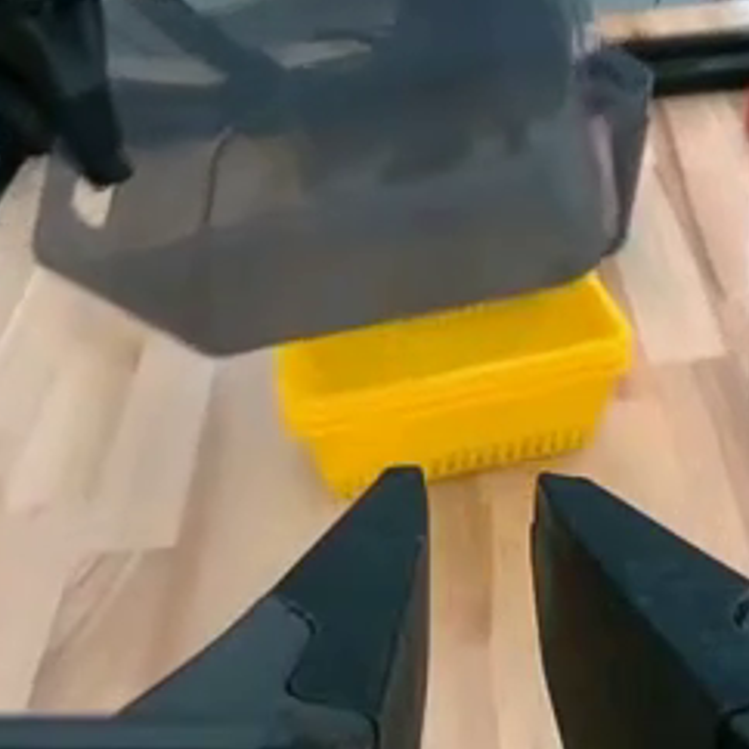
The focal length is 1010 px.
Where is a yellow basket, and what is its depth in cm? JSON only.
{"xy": [450, 388], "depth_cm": 41.8}
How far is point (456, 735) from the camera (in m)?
0.364
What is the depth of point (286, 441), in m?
0.496
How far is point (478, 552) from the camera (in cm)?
42.7
